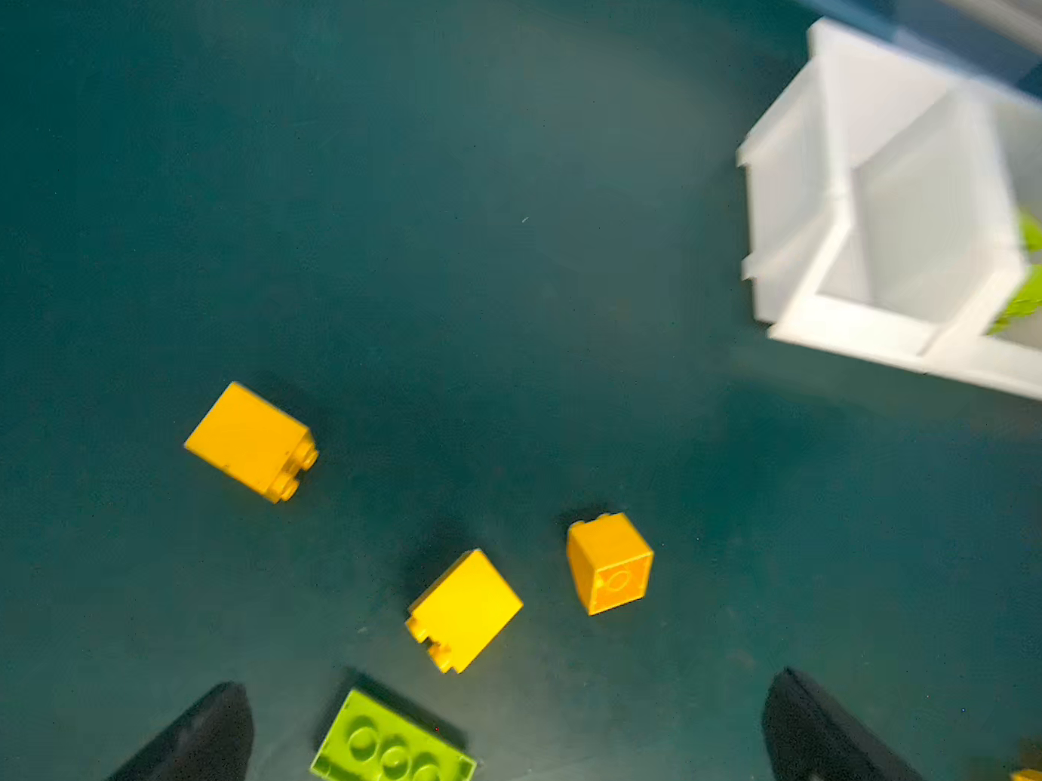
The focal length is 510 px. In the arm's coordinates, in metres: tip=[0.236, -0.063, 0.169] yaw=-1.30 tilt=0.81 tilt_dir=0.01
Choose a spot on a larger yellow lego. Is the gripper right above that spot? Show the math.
Larger yellow lego: at (463, 610)
Spot straight below the gripper: (426, 603)
Offset right in the picture ≈ 0.016 m
Offset up in the picture ≈ -0.003 m
Picture right, in the arm's axes = (cos(yaw), sin(yaw)) = (cos(-1.30), sin(-1.30)) = (0.267, -0.964)
Picture up, in the arm's axes = (-sin(yaw), cos(yaw)) = (0.964, 0.267)
Move = offset right · picture right + offset up · picture up = 0.016 · (0.267, -0.964) + (-0.003) · (0.964, 0.267) = (0.001, -0.016) m
Goal = tip + move = (0.236, -0.063) + (0.001, -0.016) = (0.237, -0.079) m
Distance to move = √(0.001² + (-0.016)²) = 0.016 m
Lined up (within 0.02 m)? 0.016 < 0.02, so yes
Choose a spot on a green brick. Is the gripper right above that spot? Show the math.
Green brick: at (383, 757)
Spot straight below the gripper: (426, 603)
Offset right in the picture ≈ -0.013 m
Offset up in the picture ≈ -0.059 m
Picture right, in the arm's axes = (cos(yaw), sin(yaw)) = (cos(-1.30), sin(-1.30)) = (0.267, -0.964)
Picture up, in the arm's axes = (-sin(yaw), cos(yaw)) = (0.964, 0.267)
Move = offset right · picture right + offset up · picture up = -0.013 · (0.267, -0.964) + (-0.059) · (0.964, 0.267) = (-0.060, -0.003) m
Goal = tip + move = (0.236, -0.063) + (-0.060, -0.003) = (0.176, -0.066) m
Distance to move = √((-0.060)² + (-0.003)²) = 0.060 m
Lined up (within 0.02 m)? 0.060 ≥ 0.02, so no
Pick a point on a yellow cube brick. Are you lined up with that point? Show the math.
Yellow cube brick: at (247, 437)
Spot straight below the gripper: (426, 603)
Offset right in the picture ≈ -0.078 m
Offset up in the picture ≈ 0.063 m
Picture right, in the arm's axes = (cos(yaw), sin(yaw)) = (cos(-1.30), sin(-1.30)) = (0.267, -0.964)
Picture up, in the arm's axes = (-sin(yaw), cos(yaw)) = (0.964, 0.267)
Move = offset right · picture right + offset up · picture up = -0.078 · (0.267, -0.964) + 0.063 · (0.964, 0.267) = (0.040, 0.092) m
Goal = tip + move = (0.236, -0.063) + (0.040, 0.092) = (0.276, 0.029) m
Distance to move = √(0.040² + 0.092²) = 0.100 m
Lined up (within 0.02 m)? 0.100 ≥ 0.02, so no
